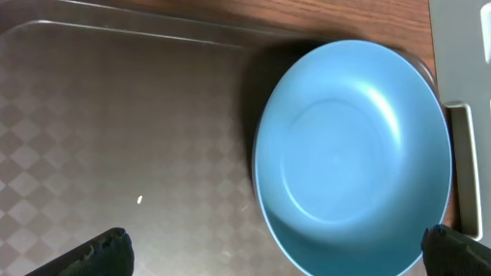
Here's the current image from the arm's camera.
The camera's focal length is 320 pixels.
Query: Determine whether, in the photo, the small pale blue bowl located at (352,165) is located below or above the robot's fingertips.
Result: In the photo, the small pale blue bowl located at (352,165) is above the robot's fingertips.
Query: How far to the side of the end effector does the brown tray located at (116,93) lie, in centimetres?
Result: That's 11.5cm left.
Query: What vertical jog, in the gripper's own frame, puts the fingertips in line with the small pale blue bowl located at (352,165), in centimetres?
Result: You'd move 9.2cm down.
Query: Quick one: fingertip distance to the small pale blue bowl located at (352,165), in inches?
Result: I estimate 8.9in.
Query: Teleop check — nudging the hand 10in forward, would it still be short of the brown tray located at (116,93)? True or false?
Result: False
